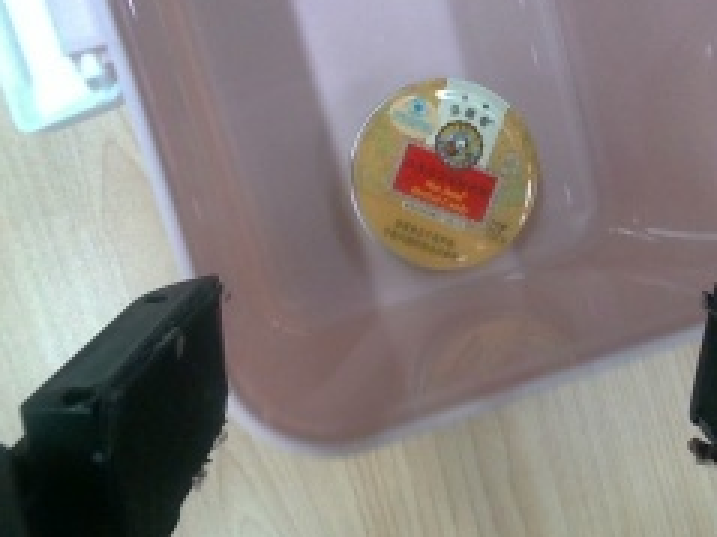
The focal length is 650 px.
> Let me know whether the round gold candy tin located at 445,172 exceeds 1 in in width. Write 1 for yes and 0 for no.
1
